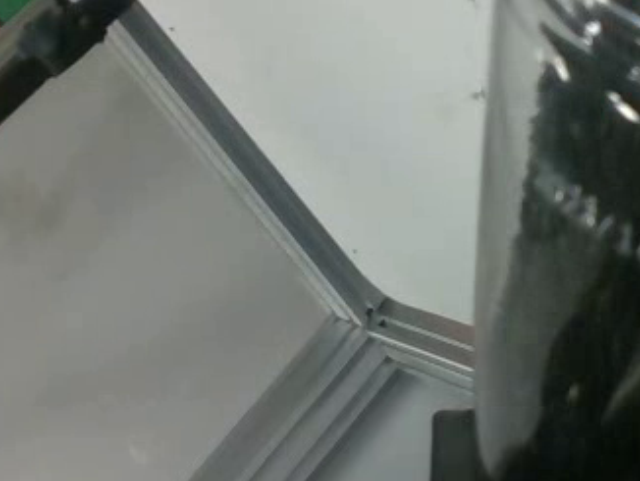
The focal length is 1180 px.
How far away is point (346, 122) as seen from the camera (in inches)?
25.40

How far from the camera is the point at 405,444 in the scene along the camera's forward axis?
3.412 feet

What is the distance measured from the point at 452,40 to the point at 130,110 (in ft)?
5.190

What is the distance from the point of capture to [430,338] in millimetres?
1027

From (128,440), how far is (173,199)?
475mm

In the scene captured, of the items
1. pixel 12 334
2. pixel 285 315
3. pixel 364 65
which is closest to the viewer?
pixel 364 65

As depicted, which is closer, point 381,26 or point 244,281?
point 381,26

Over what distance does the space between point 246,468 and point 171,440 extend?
238 millimetres

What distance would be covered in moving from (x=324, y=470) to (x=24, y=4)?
1.980 m

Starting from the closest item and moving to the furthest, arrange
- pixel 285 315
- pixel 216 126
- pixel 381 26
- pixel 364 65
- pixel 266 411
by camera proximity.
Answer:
1. pixel 381 26
2. pixel 364 65
3. pixel 216 126
4. pixel 266 411
5. pixel 285 315

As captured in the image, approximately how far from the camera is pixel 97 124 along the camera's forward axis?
2057 mm

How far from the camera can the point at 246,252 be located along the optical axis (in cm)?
147.5

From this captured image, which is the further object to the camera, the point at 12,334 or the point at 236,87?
the point at 12,334

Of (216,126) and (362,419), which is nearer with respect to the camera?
(216,126)

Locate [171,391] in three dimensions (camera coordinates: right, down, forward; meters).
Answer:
(-0.162, 0.167, 1.333)

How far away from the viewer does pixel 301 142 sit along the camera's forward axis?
71.5 centimetres

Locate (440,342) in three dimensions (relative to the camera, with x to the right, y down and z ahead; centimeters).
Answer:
(10.3, 8.8, 101.6)

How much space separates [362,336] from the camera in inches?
43.07

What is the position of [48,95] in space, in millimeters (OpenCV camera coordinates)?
(-505, -273, 2306)

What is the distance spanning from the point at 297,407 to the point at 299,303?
0.860 ft

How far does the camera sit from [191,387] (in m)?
1.319

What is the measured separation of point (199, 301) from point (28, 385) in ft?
0.784

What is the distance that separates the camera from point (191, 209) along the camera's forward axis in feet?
5.390
